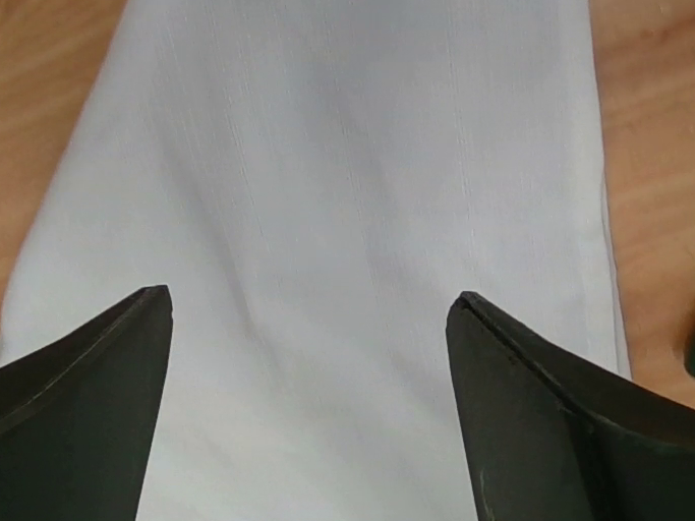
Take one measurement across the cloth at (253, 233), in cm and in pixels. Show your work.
Real size ≈ 21.3 cm
Edge pixels: (31, 233), (607, 233)
Size in the image = 607 - 31 = 576 px
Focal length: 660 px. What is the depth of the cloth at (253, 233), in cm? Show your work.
Depth = focal length × real size / size in the image = 660 × 21.3 / 576 = 24.4 cm
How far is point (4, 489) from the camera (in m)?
0.072
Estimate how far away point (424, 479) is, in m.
0.280
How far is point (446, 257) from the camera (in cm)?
23.9
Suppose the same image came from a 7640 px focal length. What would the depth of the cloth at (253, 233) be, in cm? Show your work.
Depth = focal length × real size / size in the image = 7640 × 21.3 / 576 = 282.5 cm
